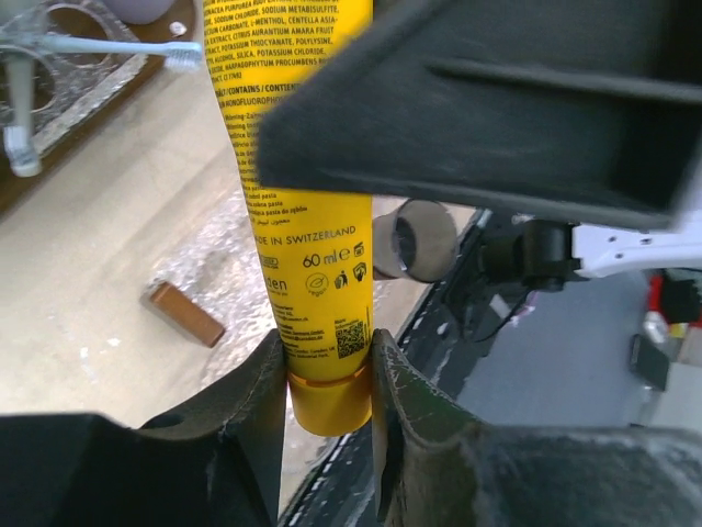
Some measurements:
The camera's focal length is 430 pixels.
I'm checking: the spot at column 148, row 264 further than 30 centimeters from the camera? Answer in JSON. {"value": true}
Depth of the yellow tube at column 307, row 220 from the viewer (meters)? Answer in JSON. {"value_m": 0.108}
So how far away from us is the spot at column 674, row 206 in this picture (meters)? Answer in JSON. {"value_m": 0.077}
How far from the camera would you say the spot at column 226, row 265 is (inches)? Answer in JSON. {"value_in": 16.1}
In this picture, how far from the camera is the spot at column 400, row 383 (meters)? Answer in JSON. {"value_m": 0.096}
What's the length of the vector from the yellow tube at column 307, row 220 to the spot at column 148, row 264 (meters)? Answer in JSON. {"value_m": 0.314}
